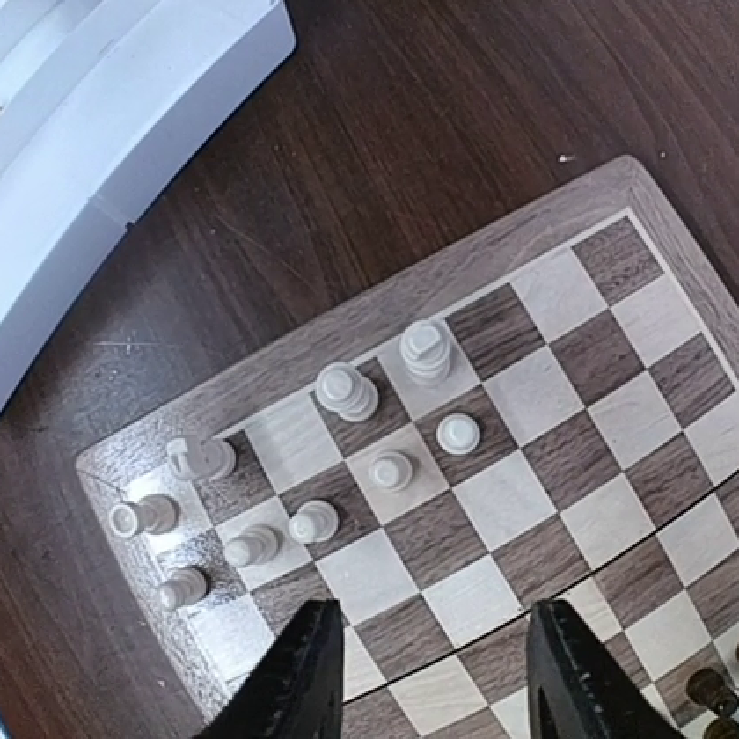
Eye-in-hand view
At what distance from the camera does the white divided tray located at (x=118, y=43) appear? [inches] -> 11.9 in.
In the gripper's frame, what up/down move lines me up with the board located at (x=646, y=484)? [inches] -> Down: 2.5 in.
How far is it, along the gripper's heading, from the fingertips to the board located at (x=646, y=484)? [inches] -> 4.4 in.
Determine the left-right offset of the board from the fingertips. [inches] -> Right: 3.4 in.
